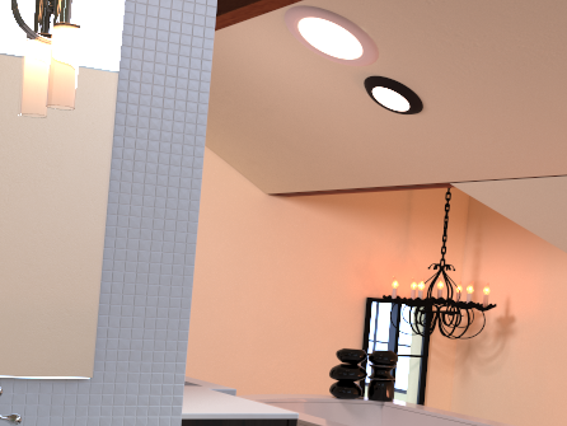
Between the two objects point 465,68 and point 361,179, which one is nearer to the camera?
point 465,68

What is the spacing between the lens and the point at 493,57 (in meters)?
3.60

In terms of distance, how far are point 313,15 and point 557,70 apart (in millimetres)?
870

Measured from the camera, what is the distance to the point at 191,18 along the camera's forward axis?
187 centimetres

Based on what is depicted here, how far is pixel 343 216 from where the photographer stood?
6.15m

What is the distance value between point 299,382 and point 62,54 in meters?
4.52

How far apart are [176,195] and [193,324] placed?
3.90m

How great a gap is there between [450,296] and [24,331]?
14.5 feet

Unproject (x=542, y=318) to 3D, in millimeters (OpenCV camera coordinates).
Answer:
(1366, 559, 5953)

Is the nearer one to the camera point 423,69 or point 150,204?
point 150,204

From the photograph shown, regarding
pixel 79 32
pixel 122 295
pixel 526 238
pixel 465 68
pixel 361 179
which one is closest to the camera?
pixel 79 32

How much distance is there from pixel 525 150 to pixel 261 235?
2.12 m

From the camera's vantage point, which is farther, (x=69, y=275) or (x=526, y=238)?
(x=526, y=238)

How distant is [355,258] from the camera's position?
20.3 ft

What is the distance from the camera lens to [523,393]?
6019 millimetres

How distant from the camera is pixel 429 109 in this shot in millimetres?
4145

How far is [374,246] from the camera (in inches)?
246

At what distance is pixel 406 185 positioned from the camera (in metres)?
4.85

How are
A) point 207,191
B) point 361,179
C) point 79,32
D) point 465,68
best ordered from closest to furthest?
point 79,32
point 465,68
point 361,179
point 207,191

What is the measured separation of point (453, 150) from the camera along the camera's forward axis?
4.33 metres

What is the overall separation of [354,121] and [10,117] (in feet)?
9.72

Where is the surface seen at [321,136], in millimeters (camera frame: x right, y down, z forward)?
(160, -326, 4873)

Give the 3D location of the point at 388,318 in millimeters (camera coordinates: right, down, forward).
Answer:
(586, 591, 6285)
